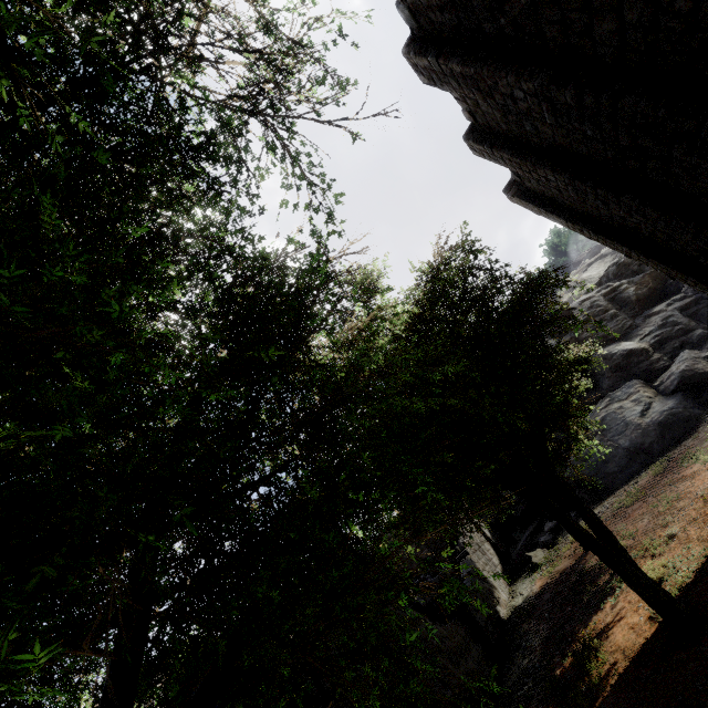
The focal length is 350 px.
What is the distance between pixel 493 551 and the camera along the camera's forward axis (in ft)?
71.5

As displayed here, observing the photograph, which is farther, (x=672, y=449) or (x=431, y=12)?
(x=672, y=449)

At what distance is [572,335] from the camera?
2534 centimetres

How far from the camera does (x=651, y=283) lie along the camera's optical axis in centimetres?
2528

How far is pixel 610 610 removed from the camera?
10250 mm

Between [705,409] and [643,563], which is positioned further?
[705,409]

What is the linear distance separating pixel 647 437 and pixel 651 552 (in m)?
9.41

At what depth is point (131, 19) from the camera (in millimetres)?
2469

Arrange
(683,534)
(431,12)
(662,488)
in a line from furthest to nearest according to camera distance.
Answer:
1. (662,488)
2. (683,534)
3. (431,12)

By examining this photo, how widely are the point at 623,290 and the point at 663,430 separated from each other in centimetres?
1212

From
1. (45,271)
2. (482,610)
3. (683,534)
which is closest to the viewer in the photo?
(45,271)

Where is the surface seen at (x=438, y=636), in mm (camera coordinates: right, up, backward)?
(2828, -9444, -11828)

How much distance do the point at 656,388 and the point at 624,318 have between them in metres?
6.58

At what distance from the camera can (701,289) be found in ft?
41.4

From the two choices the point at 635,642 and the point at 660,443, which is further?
the point at 660,443

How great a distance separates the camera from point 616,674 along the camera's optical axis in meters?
8.06

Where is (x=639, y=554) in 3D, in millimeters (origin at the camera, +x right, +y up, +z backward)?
(9220, -6474, -11414)

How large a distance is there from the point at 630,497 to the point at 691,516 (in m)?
5.85

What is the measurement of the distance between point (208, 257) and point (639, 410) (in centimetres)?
2361

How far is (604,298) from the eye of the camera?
2617 centimetres

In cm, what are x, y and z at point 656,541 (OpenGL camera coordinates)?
(937, -581, -1097)

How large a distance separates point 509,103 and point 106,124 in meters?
8.91

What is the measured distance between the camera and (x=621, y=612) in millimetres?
9766
